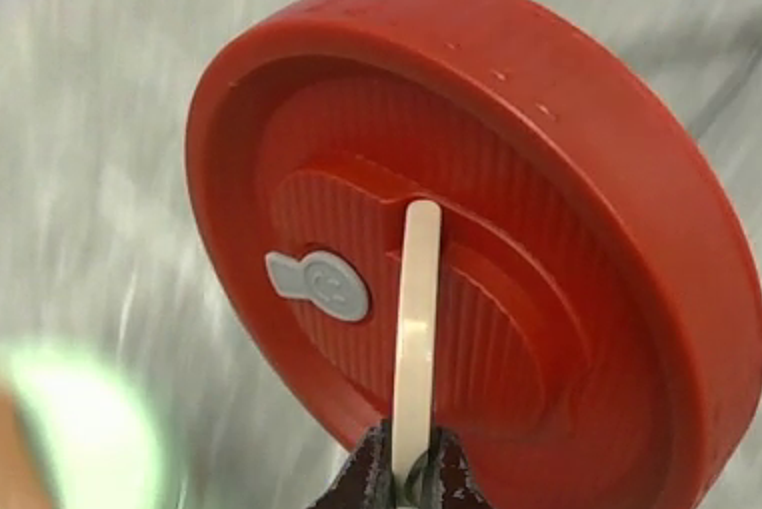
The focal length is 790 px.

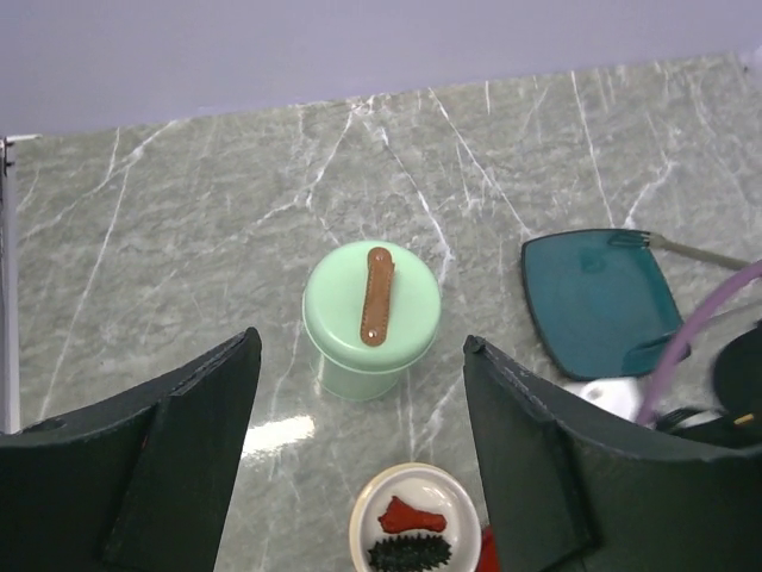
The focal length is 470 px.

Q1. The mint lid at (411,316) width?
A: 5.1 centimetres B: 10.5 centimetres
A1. B

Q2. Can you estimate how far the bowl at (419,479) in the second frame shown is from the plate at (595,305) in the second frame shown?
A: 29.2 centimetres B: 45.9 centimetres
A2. A

